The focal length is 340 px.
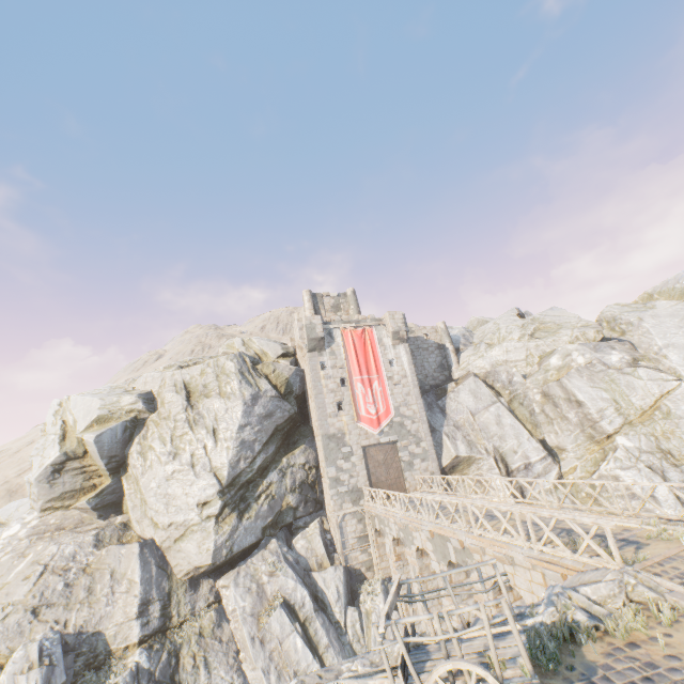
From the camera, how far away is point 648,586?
7.44m

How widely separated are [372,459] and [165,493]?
564 inches

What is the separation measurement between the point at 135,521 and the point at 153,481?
2.85 meters

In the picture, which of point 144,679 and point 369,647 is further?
point 369,647

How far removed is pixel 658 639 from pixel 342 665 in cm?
559

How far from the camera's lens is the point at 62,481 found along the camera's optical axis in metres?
23.7

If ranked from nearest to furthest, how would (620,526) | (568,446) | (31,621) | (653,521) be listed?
(653,521) < (620,526) < (31,621) < (568,446)

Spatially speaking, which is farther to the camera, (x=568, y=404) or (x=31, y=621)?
(x=568, y=404)

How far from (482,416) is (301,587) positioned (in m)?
18.9

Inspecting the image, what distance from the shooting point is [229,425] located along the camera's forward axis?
934 inches

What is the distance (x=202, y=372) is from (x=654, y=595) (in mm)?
26637

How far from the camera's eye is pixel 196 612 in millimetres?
19219

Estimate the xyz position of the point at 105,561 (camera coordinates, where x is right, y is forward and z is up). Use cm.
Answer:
(-1392, 2011, -1291)

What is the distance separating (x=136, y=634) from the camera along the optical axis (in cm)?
1731

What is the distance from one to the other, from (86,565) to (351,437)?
17.7 meters

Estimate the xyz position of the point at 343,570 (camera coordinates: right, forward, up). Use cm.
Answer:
(10, 2212, -1476)

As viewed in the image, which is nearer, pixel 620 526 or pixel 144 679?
pixel 620 526

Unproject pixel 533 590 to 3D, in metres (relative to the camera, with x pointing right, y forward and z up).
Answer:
(6.09, 10.86, -7.89)

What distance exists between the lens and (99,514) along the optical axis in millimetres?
22828

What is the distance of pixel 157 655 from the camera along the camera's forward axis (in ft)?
55.9

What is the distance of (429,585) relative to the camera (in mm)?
17844

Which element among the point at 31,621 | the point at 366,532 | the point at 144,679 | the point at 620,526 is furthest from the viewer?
the point at 366,532

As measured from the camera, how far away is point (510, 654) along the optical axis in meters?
5.01
